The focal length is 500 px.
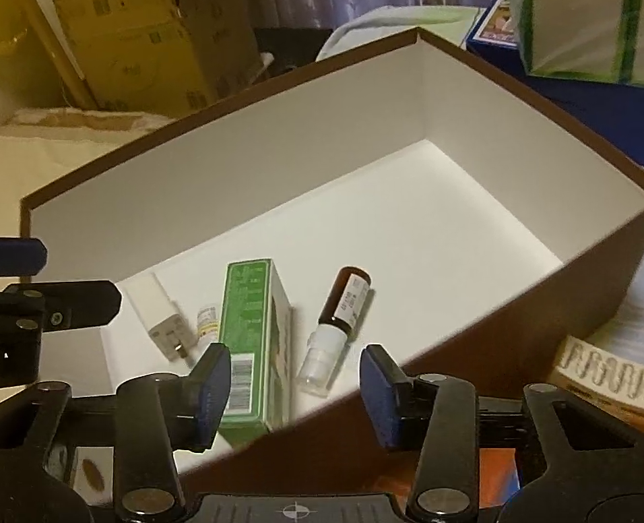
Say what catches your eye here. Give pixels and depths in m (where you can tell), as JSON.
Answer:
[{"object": "white plug adapter", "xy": [166, 322], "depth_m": 0.324}, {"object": "white cap", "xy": [323, 358], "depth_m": 0.313}, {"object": "small white bottle", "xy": [208, 320]}, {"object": "green carton", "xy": [256, 335], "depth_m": 0.284}, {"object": "flat card", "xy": [620, 386], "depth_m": 0.240}]

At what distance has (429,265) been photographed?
366 mm

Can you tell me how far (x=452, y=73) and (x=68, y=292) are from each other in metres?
0.32

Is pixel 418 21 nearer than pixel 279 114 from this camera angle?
No

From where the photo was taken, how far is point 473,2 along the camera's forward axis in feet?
4.24

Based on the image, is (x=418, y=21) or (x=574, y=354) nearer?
(x=574, y=354)

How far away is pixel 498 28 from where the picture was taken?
15.86 inches

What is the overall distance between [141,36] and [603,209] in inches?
41.30

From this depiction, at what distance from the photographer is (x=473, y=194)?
400 millimetres

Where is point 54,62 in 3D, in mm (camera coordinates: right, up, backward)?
(-707, 524, -1129)

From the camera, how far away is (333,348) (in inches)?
12.44

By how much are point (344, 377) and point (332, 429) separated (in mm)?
121

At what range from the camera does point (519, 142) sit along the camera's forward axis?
0.33 meters

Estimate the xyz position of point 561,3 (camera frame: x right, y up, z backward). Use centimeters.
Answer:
(17.2, 17.8, -29.2)

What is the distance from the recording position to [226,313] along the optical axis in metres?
0.30

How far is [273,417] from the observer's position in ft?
0.89

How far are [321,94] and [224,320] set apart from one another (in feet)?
0.63

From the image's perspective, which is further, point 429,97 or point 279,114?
point 429,97
